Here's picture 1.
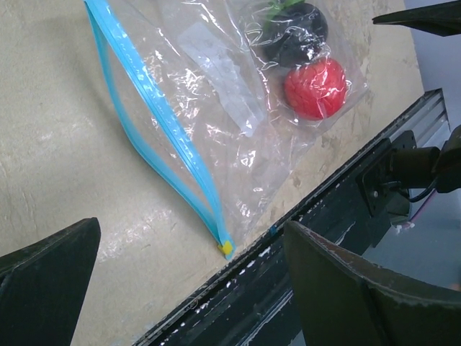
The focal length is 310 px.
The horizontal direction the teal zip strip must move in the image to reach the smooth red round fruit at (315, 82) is right.
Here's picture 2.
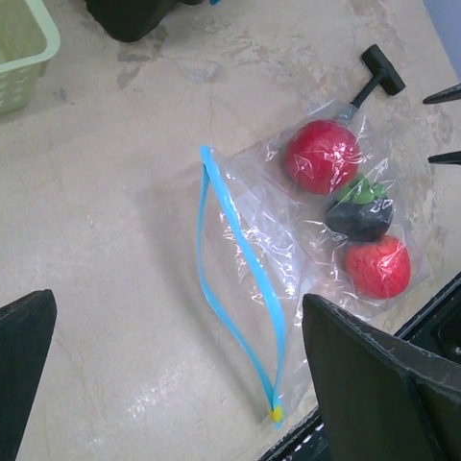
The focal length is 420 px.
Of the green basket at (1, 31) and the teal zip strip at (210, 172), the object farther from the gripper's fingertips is the green basket.
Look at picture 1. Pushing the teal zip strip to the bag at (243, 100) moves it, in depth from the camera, farther
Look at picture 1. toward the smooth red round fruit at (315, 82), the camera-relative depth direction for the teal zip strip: farther
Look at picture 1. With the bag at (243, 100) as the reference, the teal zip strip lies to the left in the picture.
